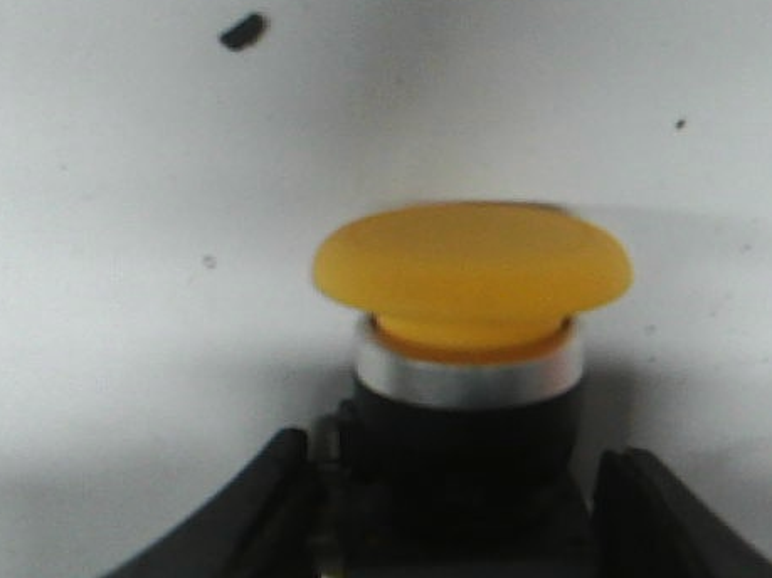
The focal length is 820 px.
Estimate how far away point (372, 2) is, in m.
0.108
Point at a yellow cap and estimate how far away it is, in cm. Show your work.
Position in the image: (460, 279)
Edges: (315, 281), (629, 281)
Size in pixels = 629 - 315 = 314 px
Real size: about 4.2 cm
Depth = focal length * real size / size in pixels = 820 * 4.2 / 314 = 11.0 cm
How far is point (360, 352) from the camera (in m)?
0.107
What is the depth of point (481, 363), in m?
0.101
